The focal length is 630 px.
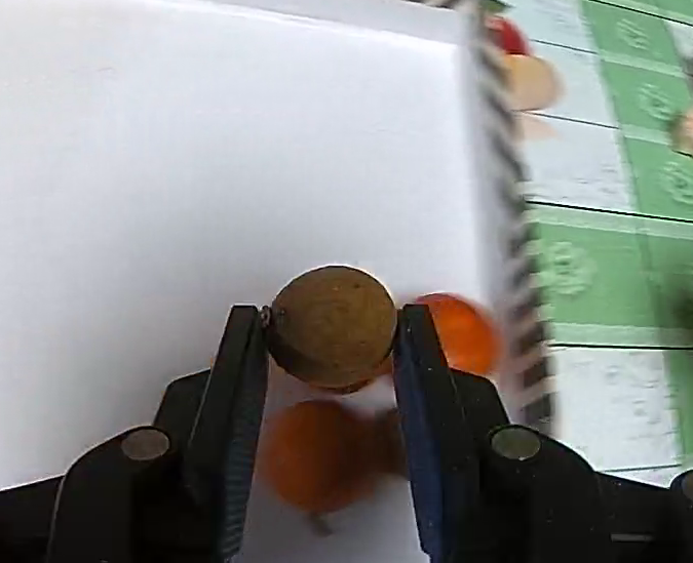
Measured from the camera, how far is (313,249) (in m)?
0.211

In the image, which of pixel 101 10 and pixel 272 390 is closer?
pixel 272 390

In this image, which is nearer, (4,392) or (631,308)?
(4,392)

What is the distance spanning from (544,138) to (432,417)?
0.650 feet

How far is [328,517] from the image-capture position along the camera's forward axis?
0.574 ft

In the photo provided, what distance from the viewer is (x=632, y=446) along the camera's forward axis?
20.1 centimetres

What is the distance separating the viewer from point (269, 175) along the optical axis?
0.722 feet

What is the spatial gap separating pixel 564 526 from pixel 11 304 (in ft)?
0.563

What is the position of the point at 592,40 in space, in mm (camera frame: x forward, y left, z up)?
(293, -130, 120)

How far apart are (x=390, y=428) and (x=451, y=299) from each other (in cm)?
4.2

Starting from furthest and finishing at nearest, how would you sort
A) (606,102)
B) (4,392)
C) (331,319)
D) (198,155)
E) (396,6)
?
(606,102) > (396,6) > (198,155) > (4,392) > (331,319)

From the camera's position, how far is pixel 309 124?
233mm

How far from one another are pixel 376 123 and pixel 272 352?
0.476ft

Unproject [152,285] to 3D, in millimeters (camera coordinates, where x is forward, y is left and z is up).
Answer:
(194, 61, -2)

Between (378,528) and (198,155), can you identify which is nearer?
(378,528)

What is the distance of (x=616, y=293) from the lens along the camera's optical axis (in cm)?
22.8

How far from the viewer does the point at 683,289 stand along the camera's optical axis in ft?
0.768

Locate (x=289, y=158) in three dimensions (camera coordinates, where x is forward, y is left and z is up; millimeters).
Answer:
(224, 21, 44)

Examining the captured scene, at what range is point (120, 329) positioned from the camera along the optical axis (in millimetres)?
186

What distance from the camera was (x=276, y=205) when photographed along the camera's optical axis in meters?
0.216

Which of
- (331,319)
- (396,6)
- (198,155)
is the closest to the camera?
(331,319)

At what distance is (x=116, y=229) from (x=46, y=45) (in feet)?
0.299

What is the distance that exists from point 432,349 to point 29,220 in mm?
149
